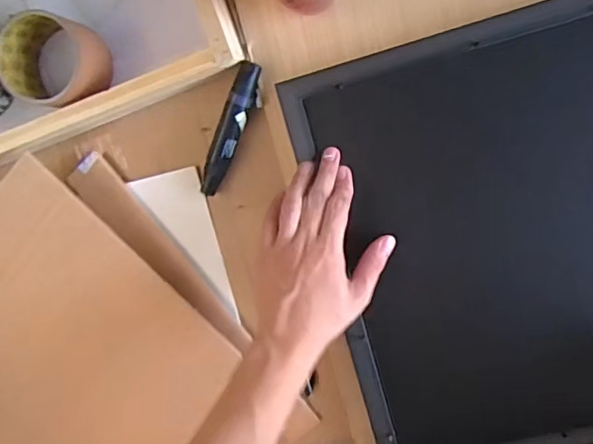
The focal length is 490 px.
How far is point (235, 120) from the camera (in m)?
0.460
